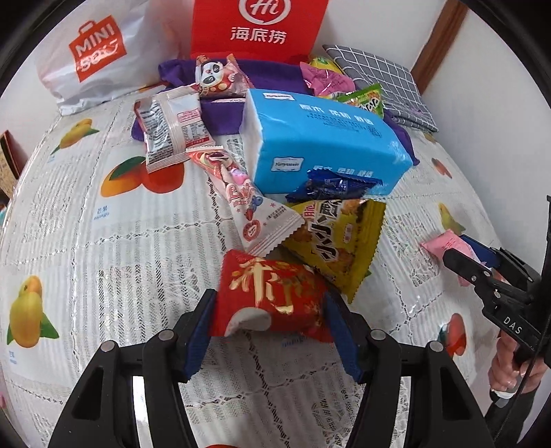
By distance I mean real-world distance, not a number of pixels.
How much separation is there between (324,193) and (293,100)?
9.2 cm

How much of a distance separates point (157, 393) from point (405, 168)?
0.240 meters

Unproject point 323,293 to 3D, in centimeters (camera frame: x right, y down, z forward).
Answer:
(2.9, 3.0, 11.3)

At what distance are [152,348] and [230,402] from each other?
66 millimetres

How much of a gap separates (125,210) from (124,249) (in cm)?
3.5

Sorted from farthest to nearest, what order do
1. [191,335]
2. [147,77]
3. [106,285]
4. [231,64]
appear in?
[147,77], [231,64], [106,285], [191,335]

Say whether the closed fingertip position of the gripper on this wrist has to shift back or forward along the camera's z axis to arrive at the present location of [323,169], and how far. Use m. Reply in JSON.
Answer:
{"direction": "forward", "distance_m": 0.023}

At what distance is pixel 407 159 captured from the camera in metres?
0.163

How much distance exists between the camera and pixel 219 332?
0.096 metres

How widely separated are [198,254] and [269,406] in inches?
4.30

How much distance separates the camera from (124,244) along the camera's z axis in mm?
127

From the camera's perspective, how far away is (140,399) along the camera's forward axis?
8.1 centimetres

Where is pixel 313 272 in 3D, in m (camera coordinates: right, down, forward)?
(0.026, 0.021, 0.129)

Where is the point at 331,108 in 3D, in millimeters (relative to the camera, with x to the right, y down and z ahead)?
(54, -120, 161)

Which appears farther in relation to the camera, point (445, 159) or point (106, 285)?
point (445, 159)

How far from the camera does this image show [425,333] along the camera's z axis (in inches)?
5.48

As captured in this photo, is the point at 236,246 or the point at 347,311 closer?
the point at 347,311

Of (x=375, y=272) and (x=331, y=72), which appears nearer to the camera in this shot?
(x=375, y=272)

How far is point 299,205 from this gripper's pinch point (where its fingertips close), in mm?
59

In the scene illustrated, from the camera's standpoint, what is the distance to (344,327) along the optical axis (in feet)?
0.267

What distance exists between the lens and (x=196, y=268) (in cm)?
13.2

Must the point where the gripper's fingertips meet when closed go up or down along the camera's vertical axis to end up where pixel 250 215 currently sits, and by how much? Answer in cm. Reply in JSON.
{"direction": "up", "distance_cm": 5.0}

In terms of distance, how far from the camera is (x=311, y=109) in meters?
0.149

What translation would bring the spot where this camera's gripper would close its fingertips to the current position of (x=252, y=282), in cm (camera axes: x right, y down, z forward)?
(-1.0, -1.2, -2.3)

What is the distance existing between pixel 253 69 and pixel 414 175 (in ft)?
1.058

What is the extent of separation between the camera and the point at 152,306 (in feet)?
0.369

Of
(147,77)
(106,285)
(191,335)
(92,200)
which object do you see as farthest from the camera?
(147,77)
